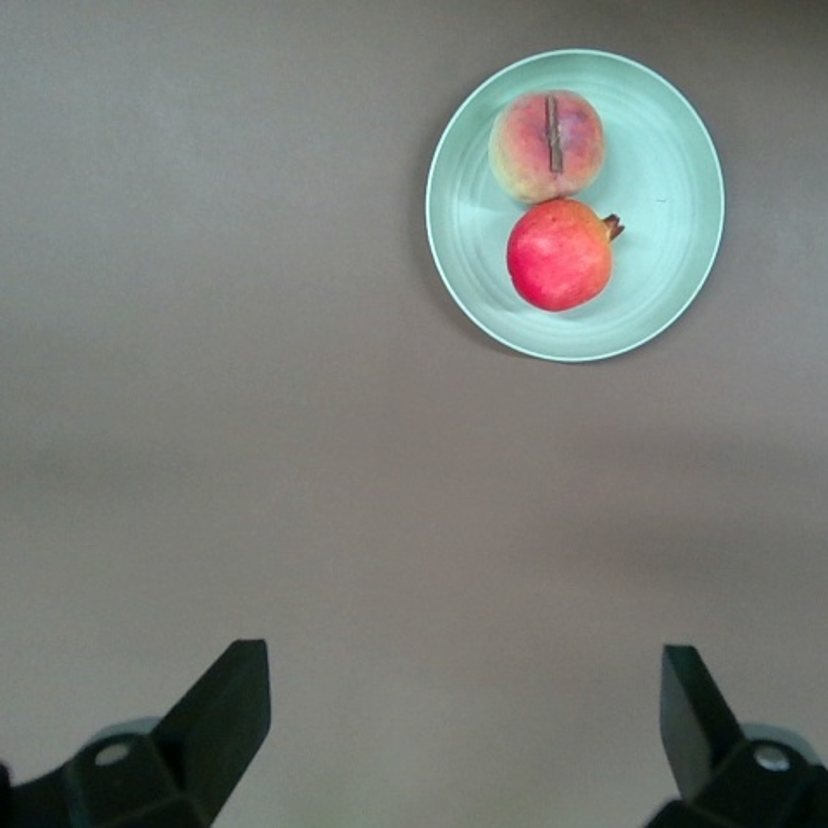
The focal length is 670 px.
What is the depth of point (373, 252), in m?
0.525
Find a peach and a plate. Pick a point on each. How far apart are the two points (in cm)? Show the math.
Peach: pixel (547, 147), depth ≈ 44.7 cm
Plate: pixel (661, 185), depth ≈ 52.0 cm
Offset in the image plane ≈ 9.2 cm
Depth offset = 52.0 - 44.7 = 7.3 cm
Straight-line distance = √(offset in the image plane² + depth offset²) = √(9.2² + 7.3²) = 11.7 cm
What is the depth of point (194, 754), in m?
0.115
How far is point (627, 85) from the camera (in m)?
0.492
